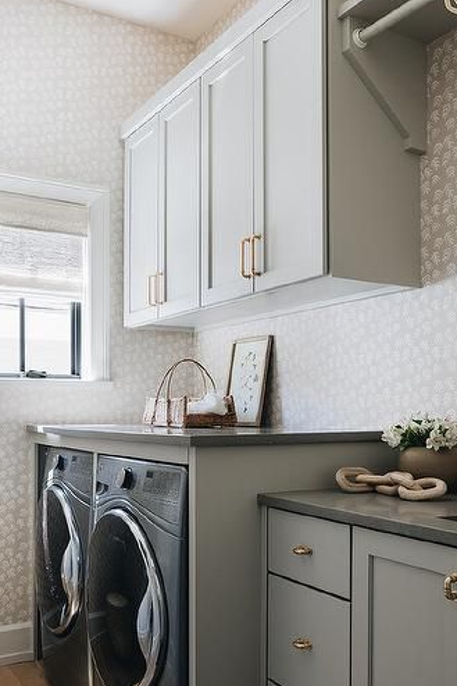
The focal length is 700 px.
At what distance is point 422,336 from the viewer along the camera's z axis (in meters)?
2.22

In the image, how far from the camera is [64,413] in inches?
127

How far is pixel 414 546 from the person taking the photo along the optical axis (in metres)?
1.37

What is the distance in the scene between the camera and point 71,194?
3323 mm

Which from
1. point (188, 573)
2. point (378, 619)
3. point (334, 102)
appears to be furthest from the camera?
point (334, 102)

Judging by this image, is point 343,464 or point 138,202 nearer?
point 343,464

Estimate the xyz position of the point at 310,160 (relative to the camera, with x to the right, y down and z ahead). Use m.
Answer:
(0.24, -0.54, 2.12)

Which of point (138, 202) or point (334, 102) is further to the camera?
point (138, 202)

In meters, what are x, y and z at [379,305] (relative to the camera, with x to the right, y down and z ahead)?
(0.52, -0.13, 2.38)

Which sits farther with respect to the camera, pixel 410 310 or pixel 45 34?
pixel 45 34

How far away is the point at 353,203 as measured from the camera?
6.91 ft

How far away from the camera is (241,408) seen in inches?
117

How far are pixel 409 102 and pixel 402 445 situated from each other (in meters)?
1.08

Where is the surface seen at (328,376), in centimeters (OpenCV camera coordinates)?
(37, 13, 260)

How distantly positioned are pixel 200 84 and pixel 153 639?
78.8 inches

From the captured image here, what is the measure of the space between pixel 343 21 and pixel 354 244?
654mm

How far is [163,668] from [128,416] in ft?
5.52

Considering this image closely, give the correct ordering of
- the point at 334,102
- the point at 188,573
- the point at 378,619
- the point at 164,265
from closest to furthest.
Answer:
the point at 378,619 < the point at 188,573 < the point at 334,102 < the point at 164,265

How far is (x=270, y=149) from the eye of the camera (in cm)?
231

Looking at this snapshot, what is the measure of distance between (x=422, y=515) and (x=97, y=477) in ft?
3.88

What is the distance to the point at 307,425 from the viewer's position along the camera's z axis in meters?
2.68

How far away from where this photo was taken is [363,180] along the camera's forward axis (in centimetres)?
214

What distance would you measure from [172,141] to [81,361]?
1.11 m
